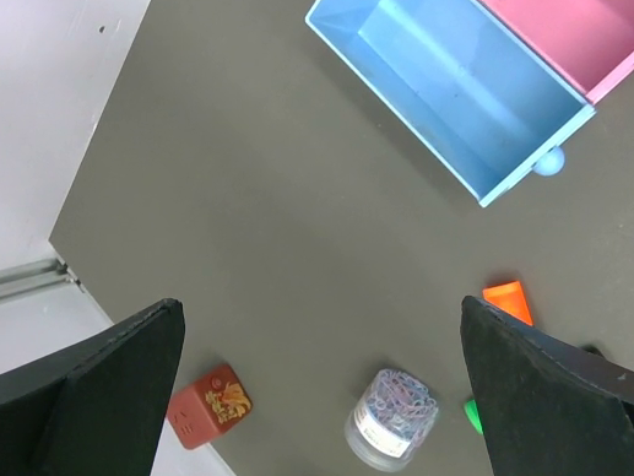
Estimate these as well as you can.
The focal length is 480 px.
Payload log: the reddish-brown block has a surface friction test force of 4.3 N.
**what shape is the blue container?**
It's a rectangular open box.

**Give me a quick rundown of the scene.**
A grey-brown work surface is seen from above, with two dark gripper fingers reaching in from the bottom. Blue and pink open containers sit at the top right, and a clear container with a white label, a reddish-brown block and some bright orange and green items are lower down. A white surface or panel runs along the left side.

**Report the depth value at the light blue bin near (x=451, y=69).**
33.9 centimeters

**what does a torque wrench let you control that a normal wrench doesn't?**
How much torque goes into the fastener

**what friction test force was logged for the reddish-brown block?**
4.3 N

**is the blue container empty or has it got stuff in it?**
It looks empty.

**Please compute the straight-line distance between the surface at (x=278, y=214) and the surface at (x=320, y=347).**
12.7 centimeters

**Tell me the distance between the light blue bin near (x=451, y=69) and the point near (x=393, y=416).**
25.8 centimeters

